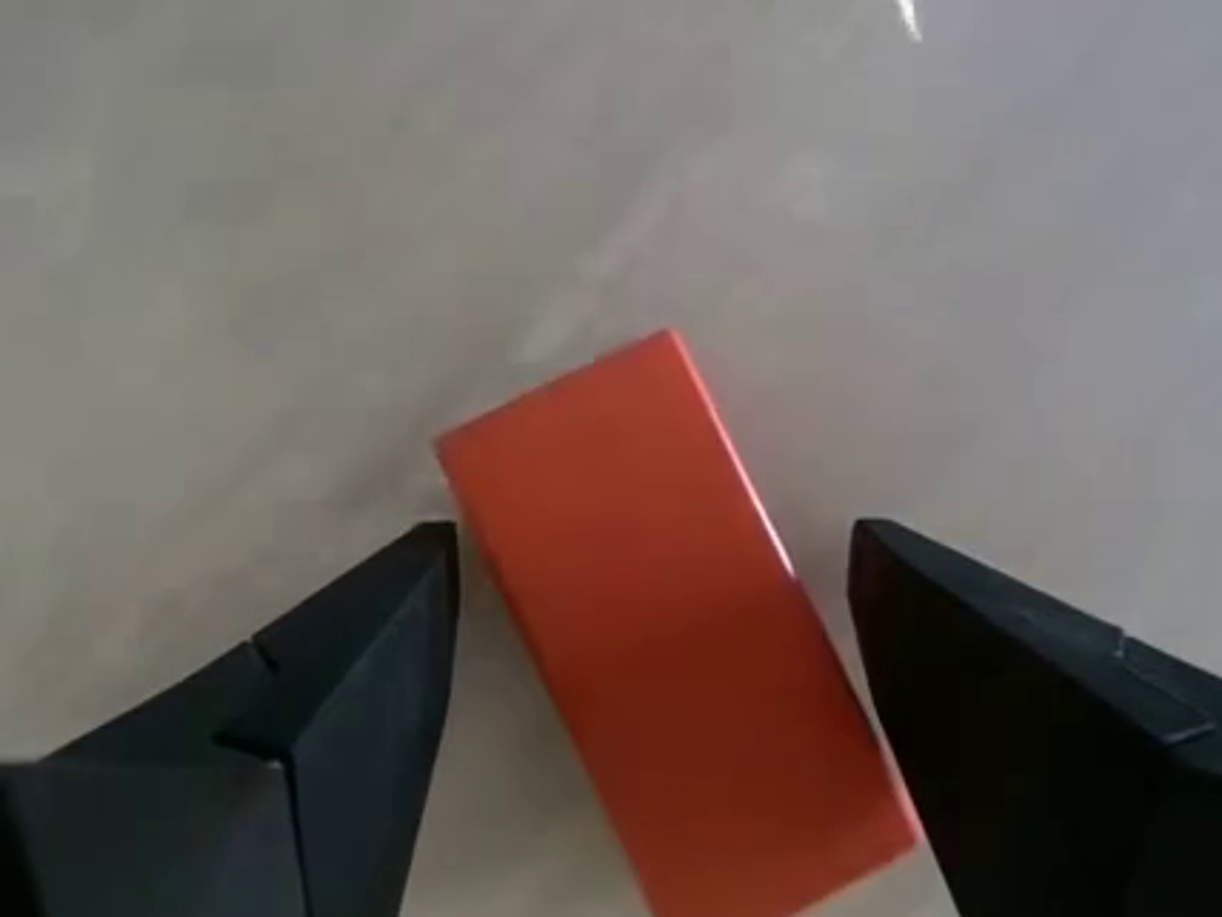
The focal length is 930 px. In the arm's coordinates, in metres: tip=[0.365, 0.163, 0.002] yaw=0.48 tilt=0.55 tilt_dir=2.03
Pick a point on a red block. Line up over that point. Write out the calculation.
Red block: pixel (663, 652)
Where the gripper would land: (677, 569)
Offset right in the picture ~ -0.002 m
Offset up in the picture ~ -0.009 m
Picture right, in the arm's axes = (cos(yaw), sin(yaw)) = (cos(0.48), sin(0.48)) = (0.887, 0.462)
Picture up, in the arm's axes = (-sin(yaw), cos(yaw)) = (-0.462, 0.887)
Move = offset right * picture right + offset up * picture up = -0.002 * (0.887, 0.462) + (-0.009) * (-0.462, 0.887) = (0.002, -0.009) m
Goal = tip + move = (0.365, 0.163) + (0.002, -0.009) = (0.367, 0.154) m
Length of the move = sqrt(0.002**2 + (-0.009)**2) = 0.009 m
Already lined up (within 0.02 m)? 0.009 < 0.02, so yes
